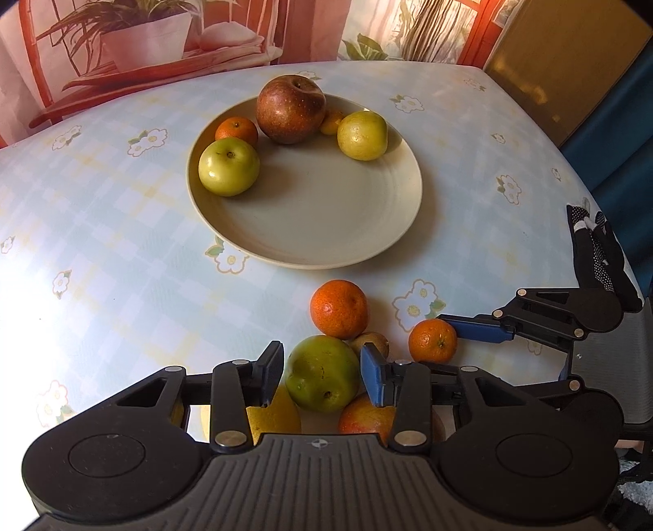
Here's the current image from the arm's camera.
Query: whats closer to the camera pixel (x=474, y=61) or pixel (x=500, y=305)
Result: pixel (x=500, y=305)
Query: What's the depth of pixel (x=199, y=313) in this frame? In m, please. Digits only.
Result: 0.204
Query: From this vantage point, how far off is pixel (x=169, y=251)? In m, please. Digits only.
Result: 0.217
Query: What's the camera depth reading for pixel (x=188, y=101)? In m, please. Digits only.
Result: 0.284
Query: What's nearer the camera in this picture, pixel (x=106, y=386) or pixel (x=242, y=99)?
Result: pixel (x=106, y=386)
